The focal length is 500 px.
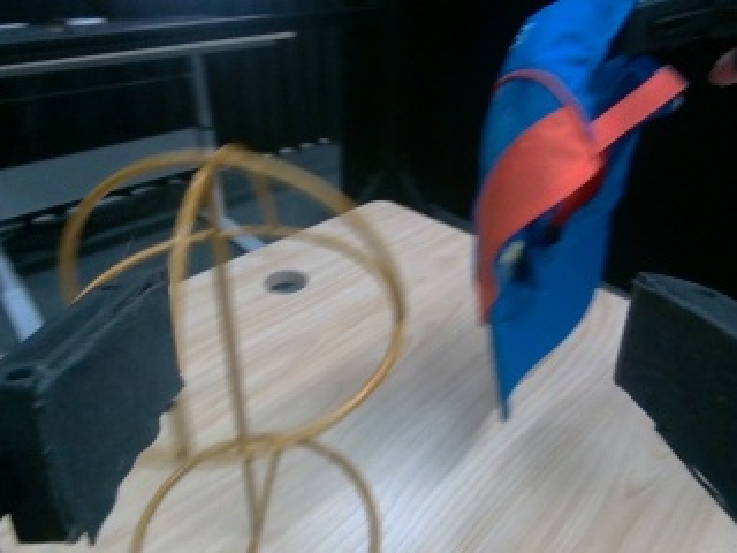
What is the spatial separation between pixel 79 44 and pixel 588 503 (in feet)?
3.81

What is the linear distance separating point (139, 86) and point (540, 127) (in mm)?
1951

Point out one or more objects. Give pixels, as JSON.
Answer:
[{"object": "stand", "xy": [231, 335]}, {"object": "cap", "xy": [553, 197]}]

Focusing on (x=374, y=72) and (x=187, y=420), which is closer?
(x=187, y=420)

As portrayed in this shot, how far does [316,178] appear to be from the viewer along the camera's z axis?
239.8 cm

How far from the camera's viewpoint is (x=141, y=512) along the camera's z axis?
0.34m

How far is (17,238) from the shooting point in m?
1.84

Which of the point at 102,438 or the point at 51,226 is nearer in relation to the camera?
the point at 102,438

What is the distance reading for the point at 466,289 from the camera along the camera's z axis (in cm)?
57.5

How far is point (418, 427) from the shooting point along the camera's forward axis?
0.41 meters

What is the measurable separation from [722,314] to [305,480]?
1.087 ft

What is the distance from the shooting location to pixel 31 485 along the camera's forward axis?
5.9 centimetres

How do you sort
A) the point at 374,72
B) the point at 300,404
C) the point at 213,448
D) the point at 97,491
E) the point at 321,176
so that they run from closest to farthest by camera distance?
1. the point at 97,491
2. the point at 213,448
3. the point at 300,404
4. the point at 374,72
5. the point at 321,176

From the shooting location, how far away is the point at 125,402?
0.248 feet

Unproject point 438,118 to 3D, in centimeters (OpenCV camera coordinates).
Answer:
(21.2, -48.0, 153.0)

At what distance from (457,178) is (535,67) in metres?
1.38

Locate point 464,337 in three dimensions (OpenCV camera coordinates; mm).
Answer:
(95, 61, 502)

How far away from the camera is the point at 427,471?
1.220ft
